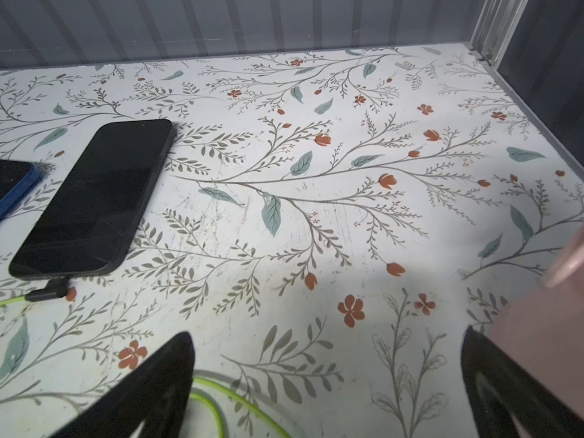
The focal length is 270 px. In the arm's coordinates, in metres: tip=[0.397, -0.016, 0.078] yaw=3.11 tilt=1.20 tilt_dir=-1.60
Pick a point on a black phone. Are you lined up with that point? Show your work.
Black phone: at (76, 243)
Where the gripper would land, going straight down: (332, 386)
Offset right in the picture ≈ -0.178 m
Offset up in the picture ≈ 0.074 m
Picture right, in the arm's axes = (cos(yaw), sin(yaw)) = (cos(3.11), sin(3.11)) = (-1.000, 0.032)
Picture up, in the arm's axes = (-sin(yaw), cos(yaw)) = (-0.032, -1.000)
Move = offset right · picture right + offset up · picture up = -0.178 · (-1.000, 0.032) + 0.074 · (-0.032, -1.000) = (0.176, -0.080) m
Target = tip + move = (0.397, -0.016) + (0.176, -0.080) = (0.573, -0.096) m
Length of the move = √(0.176² + (-0.080)²) = 0.193 m
Lined up (within 0.02 m)? 0.193 ≥ 0.02, so no
